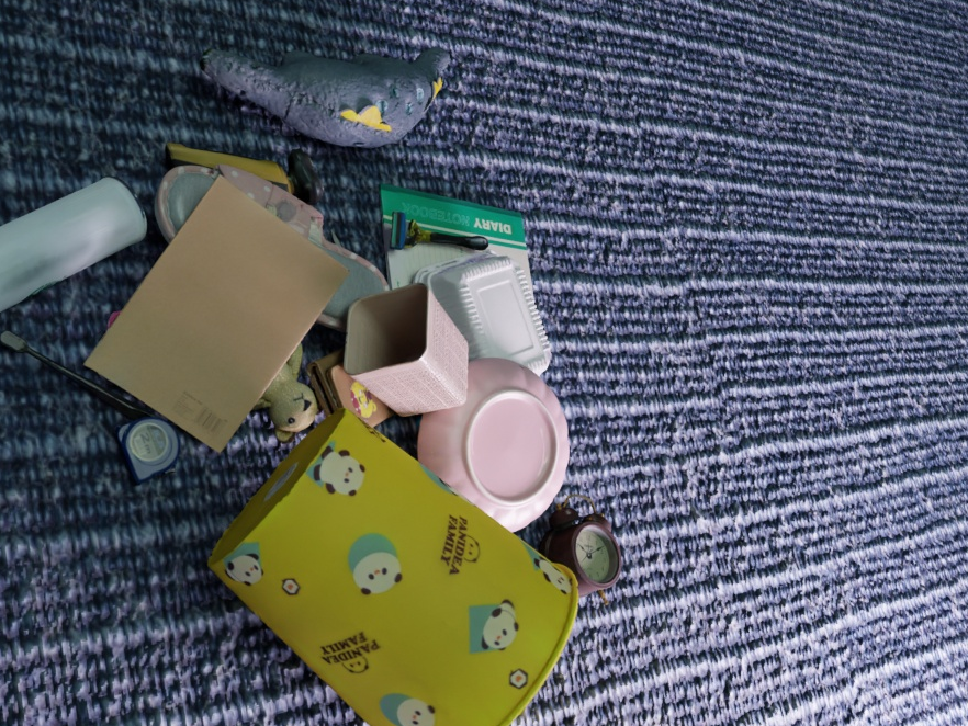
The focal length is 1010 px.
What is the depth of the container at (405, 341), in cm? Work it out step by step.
Edge pixels: (409, 285), (408, 416)
Actual span across the view: about 13.1 cm
Span in pixels = sqrt((409 - 408)^2 + (416 - 285)^2) = 131 px
Distance from the camera = focal length * actual span / span in pixels = 1010 * 13.1 / 131 = 101.0 cm
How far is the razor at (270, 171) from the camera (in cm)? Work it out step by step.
Edge pixels: (166, 144), (322, 185)
Actual span across the view: about 16.6 cm
Span in pixels = sqrt((322 - 166)^2 + (185 - 144)^2) = 161 px
Distance from the camera = focal length * actual span / span in pixels = 1010 * 16.6 / 161 = 104.1 cm
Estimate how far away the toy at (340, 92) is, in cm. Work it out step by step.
Edge pixels: (201, 71), (446, 70)
Actual span across the view: about 27.3 cm
Span in pixels = sqrt((446 - 201)^2 + (71 - 70)^2) = 245 px
Distance from the camera = focal length * actual span / span in pixels = 1010 * 27.3 / 245 = 112.5 cm
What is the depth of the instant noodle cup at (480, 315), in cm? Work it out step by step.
Edge pixels: (456, 259), (541, 374)
Actual span across the view: about 16.1 cm
Span in pixels = sqrt((541 - 456)^2 + (374 - 259)^2) = 143 px
Distance from the camera = focal length * actual span / span in pixels = 1010 * 16.1 / 143 = 113.7 cm
